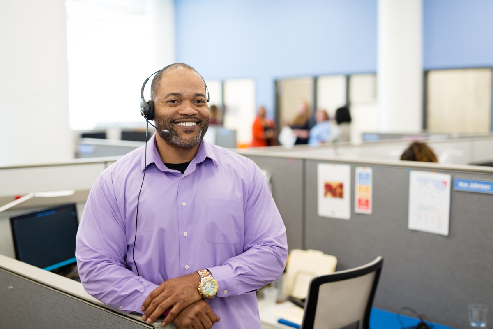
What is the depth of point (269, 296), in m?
1.923
